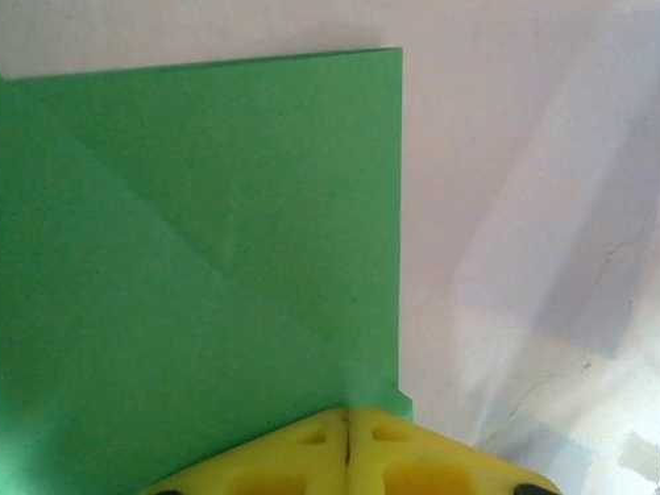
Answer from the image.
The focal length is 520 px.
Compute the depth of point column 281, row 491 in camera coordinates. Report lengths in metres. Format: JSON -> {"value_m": 0.072}
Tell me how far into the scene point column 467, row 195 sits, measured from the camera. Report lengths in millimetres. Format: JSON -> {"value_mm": 102}
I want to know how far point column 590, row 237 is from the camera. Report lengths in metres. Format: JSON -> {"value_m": 0.151}
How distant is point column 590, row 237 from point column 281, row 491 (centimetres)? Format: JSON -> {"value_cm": 12.1}
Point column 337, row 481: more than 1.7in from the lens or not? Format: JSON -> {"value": true}
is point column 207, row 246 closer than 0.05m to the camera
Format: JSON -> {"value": false}
